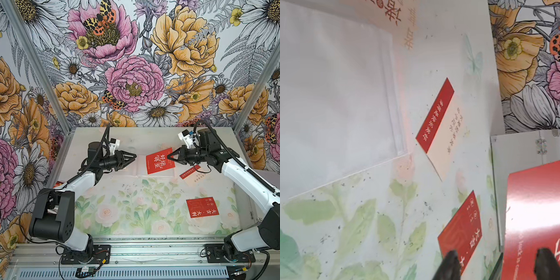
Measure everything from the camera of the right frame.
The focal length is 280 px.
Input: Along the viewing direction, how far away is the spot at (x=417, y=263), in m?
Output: 0.387 m
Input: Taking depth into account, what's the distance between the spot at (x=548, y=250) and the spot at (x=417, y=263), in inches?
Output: 12.7 in
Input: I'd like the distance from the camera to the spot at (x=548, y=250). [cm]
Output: 8.7 cm
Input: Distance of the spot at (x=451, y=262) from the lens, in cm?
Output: 9.1 cm
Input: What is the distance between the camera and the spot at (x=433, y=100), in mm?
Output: 445 mm
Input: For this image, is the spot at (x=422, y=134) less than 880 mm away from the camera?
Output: yes
